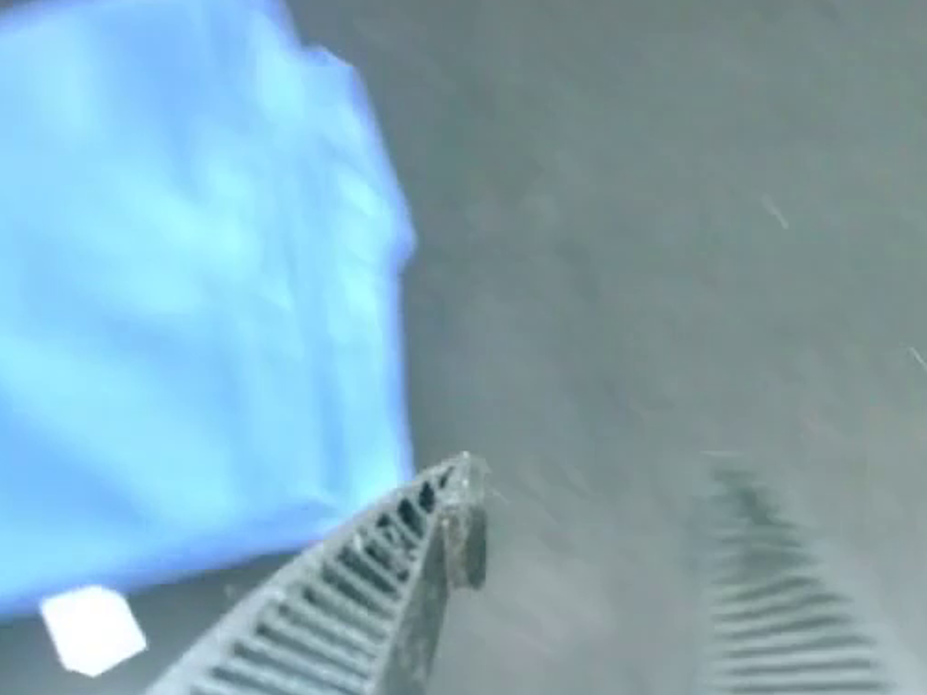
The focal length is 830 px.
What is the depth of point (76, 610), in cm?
20.8
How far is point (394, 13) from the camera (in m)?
0.25
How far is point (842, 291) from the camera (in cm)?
25.0
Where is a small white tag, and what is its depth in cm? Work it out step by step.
Position in the image: (91, 621)
Opposite edges: (74, 592), (112, 668)
Span in the image = sqrt((112 - 74)**2 + (668 - 592)**2) = 85 px
Physical span ~ 2.1 cm
Distance = focal length * physical span / span in the image = 830 * 2.1 / 85 = 20.5 cm
